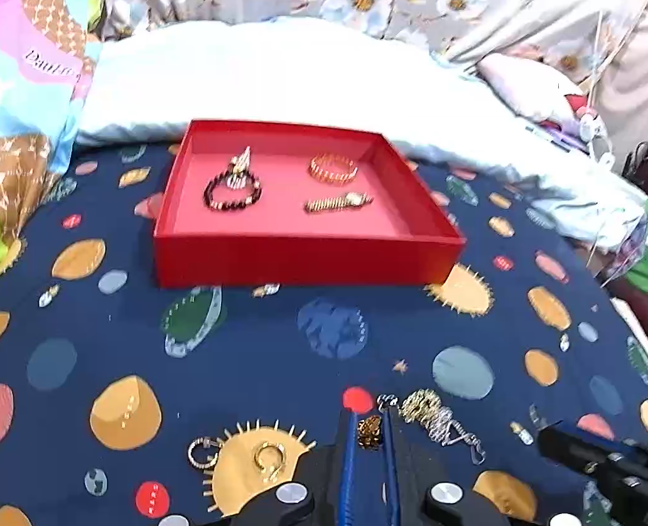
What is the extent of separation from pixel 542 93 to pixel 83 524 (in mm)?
1309

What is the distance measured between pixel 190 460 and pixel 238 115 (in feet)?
1.368

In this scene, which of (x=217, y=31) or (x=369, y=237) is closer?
(x=369, y=237)

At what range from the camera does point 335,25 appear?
1.083 meters

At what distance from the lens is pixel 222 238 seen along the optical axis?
0.844 ft

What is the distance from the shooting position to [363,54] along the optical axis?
1.008 m

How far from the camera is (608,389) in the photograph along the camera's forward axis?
27.1 centimetres

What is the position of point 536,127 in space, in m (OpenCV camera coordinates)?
(0.596, -0.416, 0.952)

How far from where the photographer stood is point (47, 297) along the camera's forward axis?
245 millimetres

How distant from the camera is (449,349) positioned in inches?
10.95

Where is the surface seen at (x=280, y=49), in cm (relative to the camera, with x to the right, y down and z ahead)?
(-12.7, -56.1, 90.1)

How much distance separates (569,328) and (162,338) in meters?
0.366

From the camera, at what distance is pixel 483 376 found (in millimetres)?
263

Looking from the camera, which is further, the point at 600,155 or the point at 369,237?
the point at 600,155

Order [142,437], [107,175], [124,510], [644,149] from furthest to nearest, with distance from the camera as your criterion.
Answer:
[644,149], [107,175], [142,437], [124,510]

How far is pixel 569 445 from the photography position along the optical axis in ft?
0.494

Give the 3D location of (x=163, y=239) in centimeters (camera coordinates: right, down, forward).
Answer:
(-10.8, -1.8, 24.6)

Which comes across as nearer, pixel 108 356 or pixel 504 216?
pixel 108 356

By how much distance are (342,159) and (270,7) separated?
89.5 centimetres

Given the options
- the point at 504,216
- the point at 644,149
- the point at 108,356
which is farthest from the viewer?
the point at 644,149

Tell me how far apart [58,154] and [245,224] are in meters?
0.280

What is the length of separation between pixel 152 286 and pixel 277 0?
1.116 meters

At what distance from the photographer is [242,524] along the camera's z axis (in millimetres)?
58
